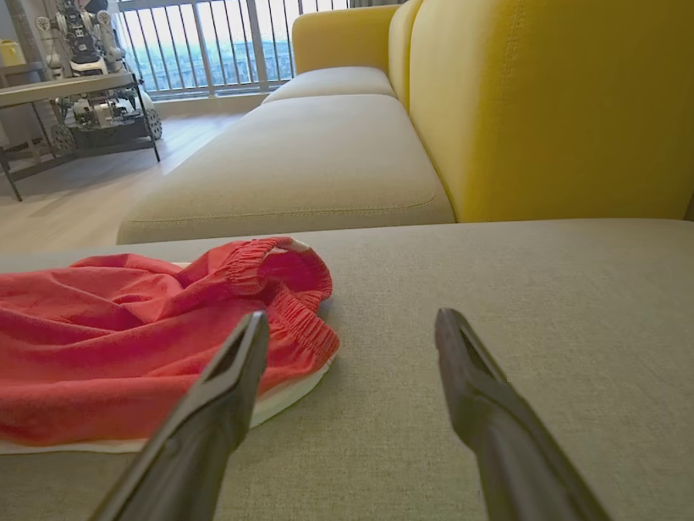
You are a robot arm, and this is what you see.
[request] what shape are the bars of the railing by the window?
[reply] thin, straight and upright
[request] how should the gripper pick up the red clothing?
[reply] pinch a raised fold of the cloth between the fingers and lift it gently.
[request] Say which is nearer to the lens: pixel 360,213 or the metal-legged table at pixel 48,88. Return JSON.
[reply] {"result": "pixel 360,213"}
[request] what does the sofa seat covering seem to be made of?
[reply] woven fabric
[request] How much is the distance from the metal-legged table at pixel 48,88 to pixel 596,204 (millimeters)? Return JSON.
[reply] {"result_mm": 2161}
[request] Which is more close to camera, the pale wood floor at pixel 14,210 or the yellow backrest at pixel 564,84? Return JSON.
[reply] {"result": "yellow backrest"}
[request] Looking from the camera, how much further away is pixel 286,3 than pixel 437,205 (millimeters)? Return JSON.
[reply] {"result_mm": 2857}
